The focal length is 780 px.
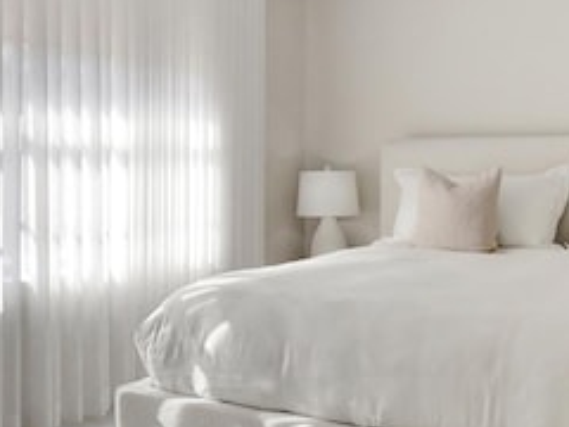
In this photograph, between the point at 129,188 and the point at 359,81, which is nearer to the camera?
the point at 129,188

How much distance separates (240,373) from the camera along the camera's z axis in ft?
8.55

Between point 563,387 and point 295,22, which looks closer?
point 563,387

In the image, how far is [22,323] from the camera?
10.9ft

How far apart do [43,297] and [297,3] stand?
2.62 meters

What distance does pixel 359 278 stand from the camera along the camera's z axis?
2800 mm

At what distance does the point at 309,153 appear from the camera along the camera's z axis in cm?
514

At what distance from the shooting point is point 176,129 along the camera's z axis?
4020 millimetres

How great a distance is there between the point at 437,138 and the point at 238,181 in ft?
3.89

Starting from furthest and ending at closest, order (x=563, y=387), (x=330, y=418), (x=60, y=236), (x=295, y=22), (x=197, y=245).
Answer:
(x=295, y=22), (x=197, y=245), (x=60, y=236), (x=330, y=418), (x=563, y=387)

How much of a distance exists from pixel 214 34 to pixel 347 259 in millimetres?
1584

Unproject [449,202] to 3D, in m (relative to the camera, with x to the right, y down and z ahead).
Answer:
(0.79, -0.06, 3.66)

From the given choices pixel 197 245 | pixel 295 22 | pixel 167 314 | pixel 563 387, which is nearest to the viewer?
pixel 563 387

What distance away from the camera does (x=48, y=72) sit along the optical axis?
3323mm

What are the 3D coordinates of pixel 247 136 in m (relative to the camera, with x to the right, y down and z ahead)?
(-0.20, -0.45, 4.50)

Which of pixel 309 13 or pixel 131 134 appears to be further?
pixel 309 13

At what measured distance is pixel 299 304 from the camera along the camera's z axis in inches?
101

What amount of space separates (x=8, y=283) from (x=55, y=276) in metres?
0.23

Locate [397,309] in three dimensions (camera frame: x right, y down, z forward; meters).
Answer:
(0.35, 0.29, 2.39)

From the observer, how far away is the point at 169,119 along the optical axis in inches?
156

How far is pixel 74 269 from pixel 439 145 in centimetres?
209

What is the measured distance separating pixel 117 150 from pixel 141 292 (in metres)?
0.70

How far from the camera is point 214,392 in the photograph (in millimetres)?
2681
